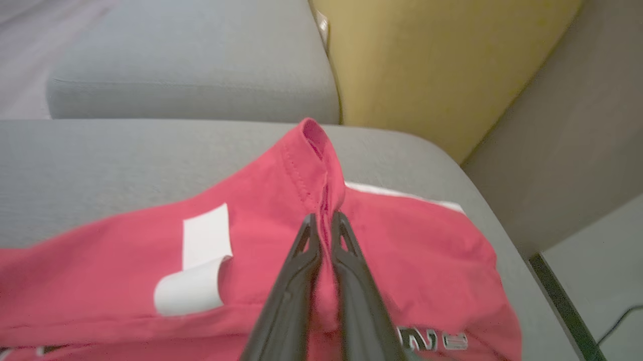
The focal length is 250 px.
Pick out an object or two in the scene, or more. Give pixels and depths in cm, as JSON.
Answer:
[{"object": "garment", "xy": [402, 240], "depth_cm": 21.3}]

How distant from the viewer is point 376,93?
450mm

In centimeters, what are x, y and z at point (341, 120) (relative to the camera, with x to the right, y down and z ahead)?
(4.6, -18.6, 57.5)

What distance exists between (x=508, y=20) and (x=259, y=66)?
42.0cm

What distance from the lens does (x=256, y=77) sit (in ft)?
1.550

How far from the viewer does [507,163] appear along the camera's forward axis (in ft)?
1.666

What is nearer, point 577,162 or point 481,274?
point 481,274

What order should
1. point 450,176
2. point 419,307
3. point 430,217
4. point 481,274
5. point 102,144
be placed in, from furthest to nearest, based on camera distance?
point 450,176 > point 102,144 > point 430,217 > point 481,274 > point 419,307

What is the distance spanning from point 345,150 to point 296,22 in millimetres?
558

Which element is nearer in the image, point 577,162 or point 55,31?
point 577,162

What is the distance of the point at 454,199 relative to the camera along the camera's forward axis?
32.2 cm

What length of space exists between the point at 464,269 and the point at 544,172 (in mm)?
396

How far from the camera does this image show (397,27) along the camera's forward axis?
369 mm

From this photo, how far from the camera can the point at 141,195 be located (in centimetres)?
23.5

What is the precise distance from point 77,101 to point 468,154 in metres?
0.769

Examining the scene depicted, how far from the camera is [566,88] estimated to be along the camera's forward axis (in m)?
0.397

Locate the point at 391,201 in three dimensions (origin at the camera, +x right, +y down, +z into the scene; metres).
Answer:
(0.070, 0.001, 0.248)

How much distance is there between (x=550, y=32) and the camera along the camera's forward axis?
13.63 inches
